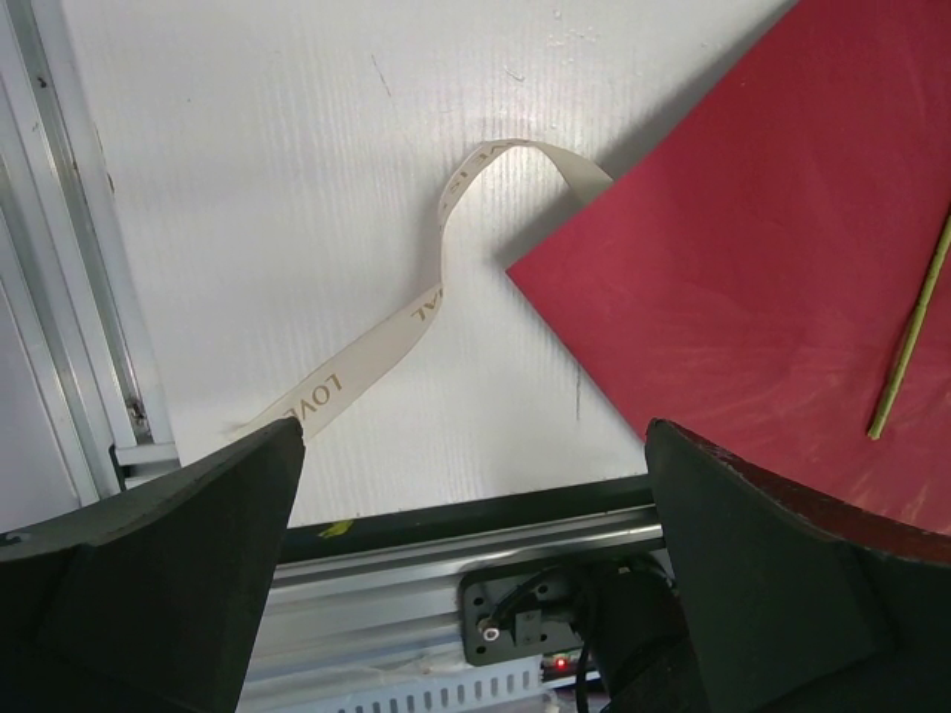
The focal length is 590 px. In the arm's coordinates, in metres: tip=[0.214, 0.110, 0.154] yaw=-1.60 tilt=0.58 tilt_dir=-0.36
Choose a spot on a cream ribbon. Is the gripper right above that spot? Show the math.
Cream ribbon: at (338, 382)
Where the gripper would land: (415, 304)
Gap right in the picture: about -0.039 m
Gap up in the picture: about -0.037 m
Picture right, in the arm's axes = (cos(yaw), sin(yaw)) = (cos(-1.60), sin(-1.60)) = (-0.029, -1.000)
Picture up, in the arm's axes = (-sin(yaw), cos(yaw)) = (1.000, -0.029)
Move = gap right * picture right + gap up * picture up = -0.039 * (-0.029, -1.000) + (-0.037) * (1.000, -0.029) = (-0.036, 0.040) m
New position = tip + move = (0.214, 0.110) + (-0.036, 0.040) = (0.178, 0.150) m
Length of the move = sqrt((-0.036)^2 + 0.040^2) = 0.054 m
Lined up (within 0.02 m)? 0.054 >= 0.02, so no
